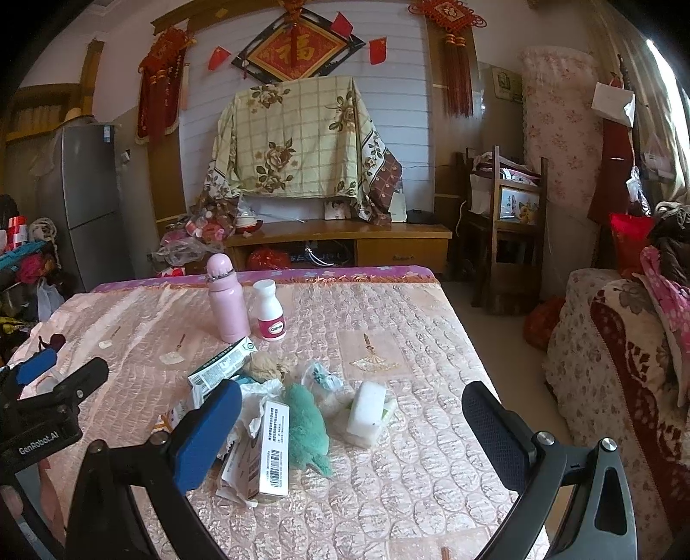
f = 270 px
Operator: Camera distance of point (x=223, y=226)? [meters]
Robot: 1.412 meters
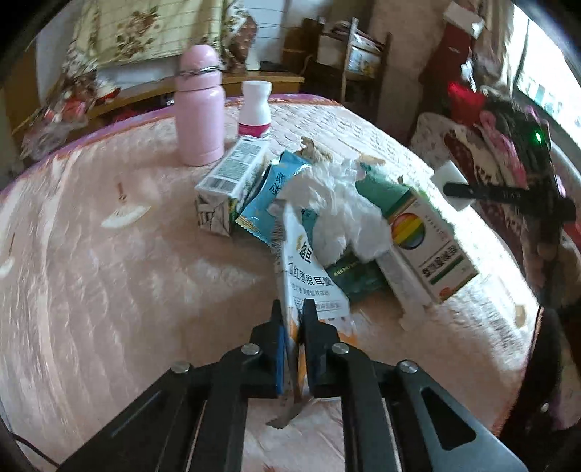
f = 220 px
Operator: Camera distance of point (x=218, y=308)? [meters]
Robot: 0.167 meters
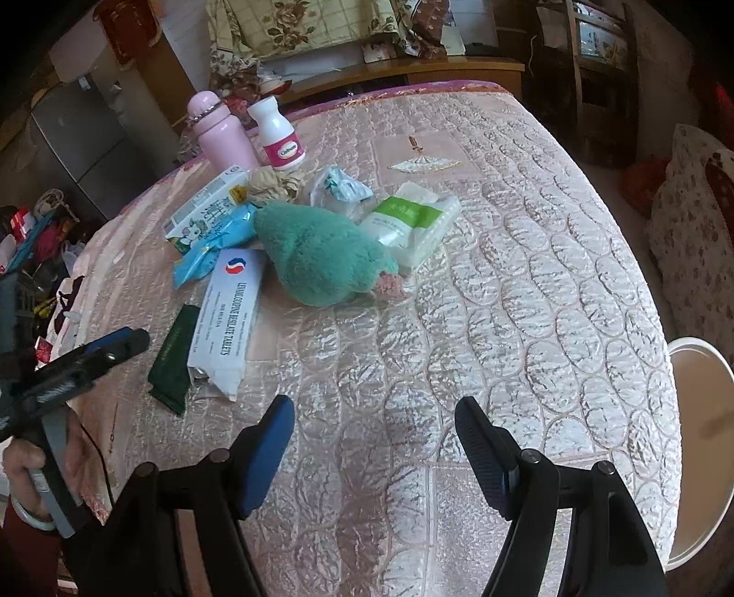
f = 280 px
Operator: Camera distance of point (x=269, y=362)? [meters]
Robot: 0.186 meters
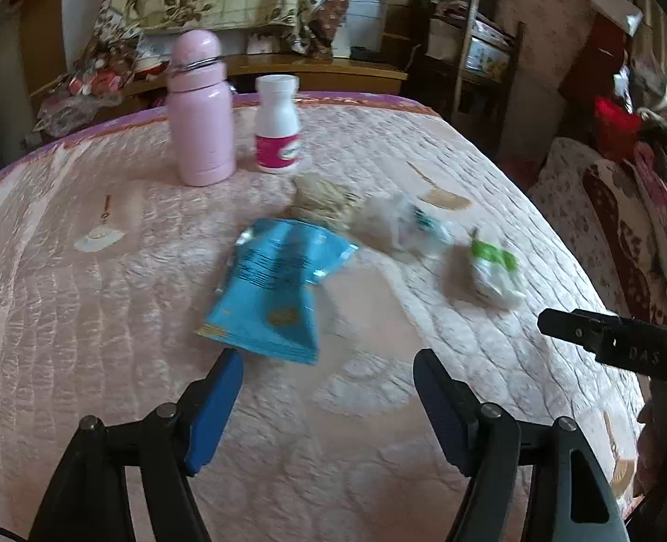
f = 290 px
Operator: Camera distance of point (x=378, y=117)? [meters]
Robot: 0.475 meters
